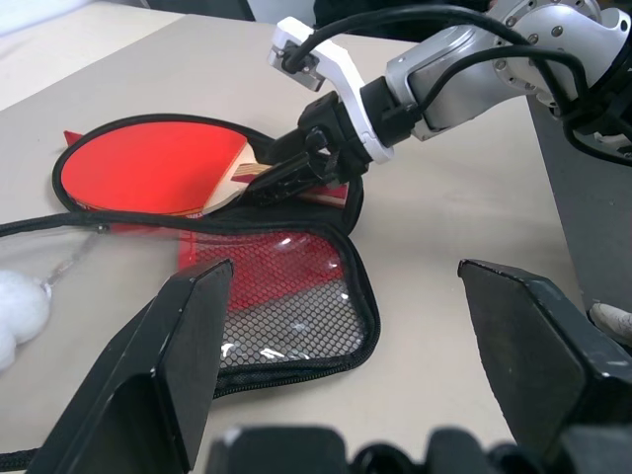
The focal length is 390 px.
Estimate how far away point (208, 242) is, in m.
0.271
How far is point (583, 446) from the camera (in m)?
0.052
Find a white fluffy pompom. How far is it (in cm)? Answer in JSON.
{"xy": [25, 301], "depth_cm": 23.5}
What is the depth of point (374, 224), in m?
0.314
